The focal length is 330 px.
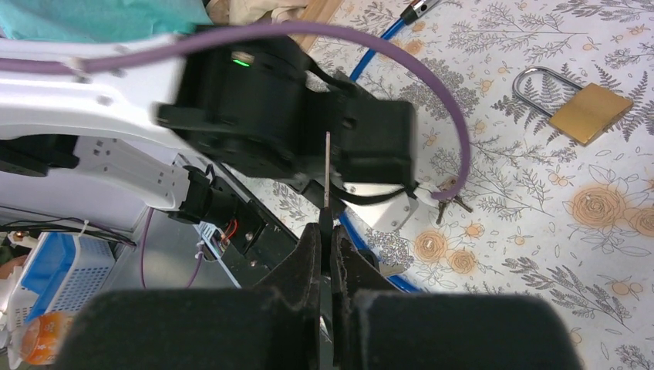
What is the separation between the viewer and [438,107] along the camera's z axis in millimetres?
459

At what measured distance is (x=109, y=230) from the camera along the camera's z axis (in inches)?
31.57

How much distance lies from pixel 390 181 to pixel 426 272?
20.9 cm

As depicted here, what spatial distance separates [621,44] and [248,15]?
0.575 m

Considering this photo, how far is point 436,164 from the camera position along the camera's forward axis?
0.436m

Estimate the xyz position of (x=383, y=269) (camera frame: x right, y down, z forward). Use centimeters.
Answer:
(6.9, 10.5, 43.3)

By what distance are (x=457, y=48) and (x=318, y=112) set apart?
0.346 meters

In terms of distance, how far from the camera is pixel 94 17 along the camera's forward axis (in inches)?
19.04

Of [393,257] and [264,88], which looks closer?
[264,88]

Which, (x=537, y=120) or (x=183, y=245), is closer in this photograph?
(x=537, y=120)

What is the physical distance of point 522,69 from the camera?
1.343 feet

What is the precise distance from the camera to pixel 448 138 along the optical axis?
438mm

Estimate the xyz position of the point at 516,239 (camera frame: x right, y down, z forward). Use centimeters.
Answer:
(20.1, 5.4, 35.7)

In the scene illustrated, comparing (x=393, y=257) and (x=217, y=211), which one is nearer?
(x=393, y=257)

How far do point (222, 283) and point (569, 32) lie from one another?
62.8 cm

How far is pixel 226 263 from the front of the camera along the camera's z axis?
0.604m

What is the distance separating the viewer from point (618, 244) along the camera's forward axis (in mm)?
309

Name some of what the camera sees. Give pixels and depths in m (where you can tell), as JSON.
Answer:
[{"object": "brass padlock", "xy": [589, 108], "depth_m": 0.342}, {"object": "key", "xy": [327, 165]}]
